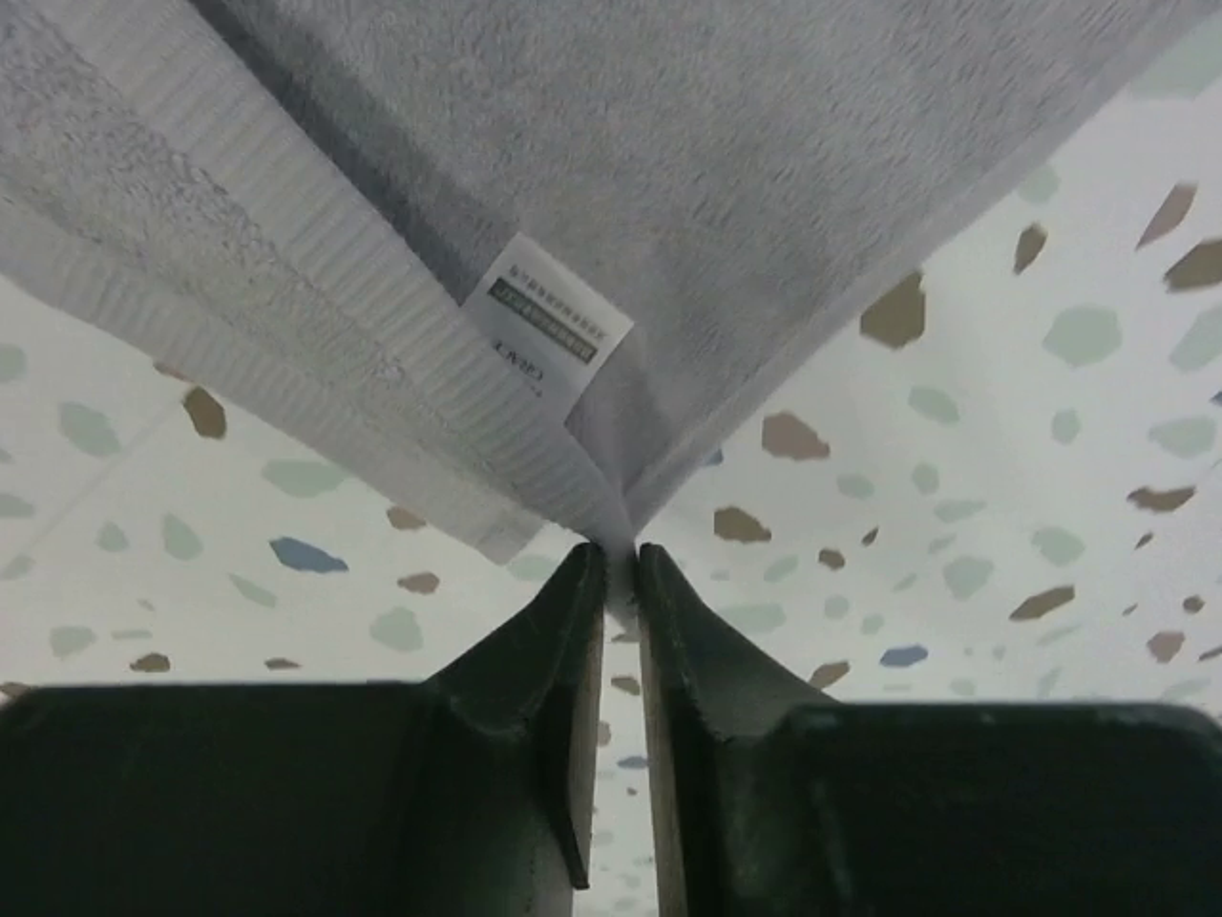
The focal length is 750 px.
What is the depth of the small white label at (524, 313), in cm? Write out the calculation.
Physical size: about 2.8 cm
Opposite edges: (482, 280), (596, 370)
Apparent size = sqrt((596 - 482)^2 + (370 - 280)^2) = 145 px
Depth = focal length * physical size / apparent size = 750 * 2.8 / 145 = 14.5 cm
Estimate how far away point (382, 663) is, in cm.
22.8
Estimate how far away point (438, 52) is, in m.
0.118
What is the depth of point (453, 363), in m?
0.137
